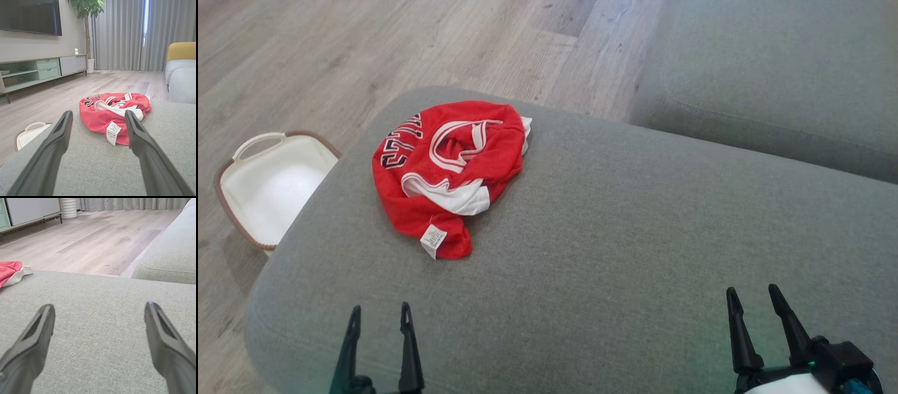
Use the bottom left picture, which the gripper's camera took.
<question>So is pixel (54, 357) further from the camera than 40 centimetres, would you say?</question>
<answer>No.</answer>
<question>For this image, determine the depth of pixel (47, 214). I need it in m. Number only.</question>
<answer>2.812</answer>
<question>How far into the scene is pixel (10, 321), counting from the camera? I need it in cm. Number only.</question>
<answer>33.5</answer>
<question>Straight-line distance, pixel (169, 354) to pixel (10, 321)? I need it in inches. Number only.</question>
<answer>11.9</answer>
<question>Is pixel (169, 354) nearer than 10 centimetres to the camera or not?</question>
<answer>Yes.</answer>
